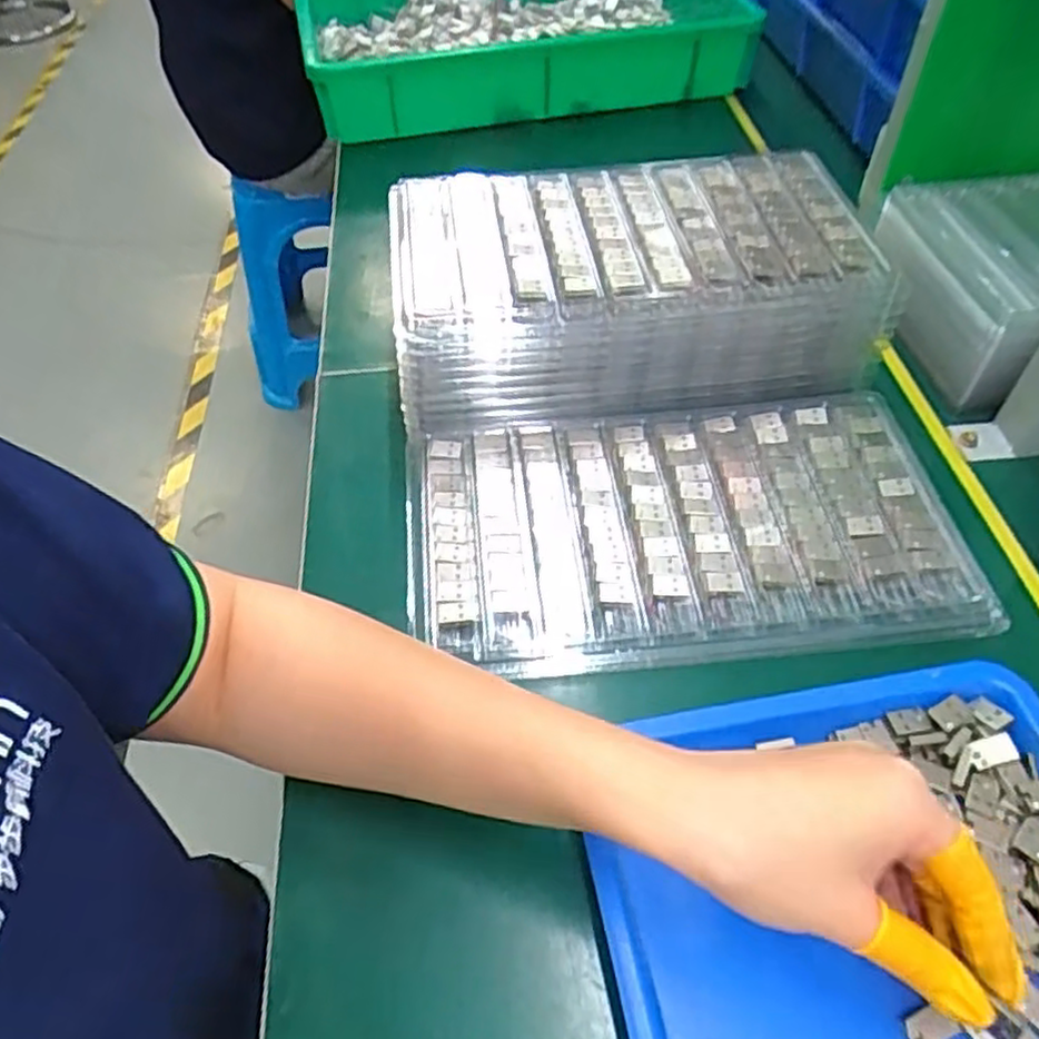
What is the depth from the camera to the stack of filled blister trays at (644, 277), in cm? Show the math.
Opposite edges: (392, 328), (895, 277)
Real size across the view ≈ 32.9 cm
Apparent size = √((895 − 392)² + (328 − 277)²) = 506 px
Focal length ≈ 790 px
Distance from the camera = focal length × real size ÷ apparent size = 790 × 32.9 ÷ 506 = 51.4 cm
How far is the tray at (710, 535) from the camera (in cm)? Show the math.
Opposite edges: (412, 565), (948, 512)
Real size across the view ≈ 29.8 cm
Apparent size = √((948 − 412)² + (565 − 512)²) = 539 px
Distance from the camera = focal length × real size ÷ apparent size = 790 × 29.8 ÷ 539 = 43.7 cm
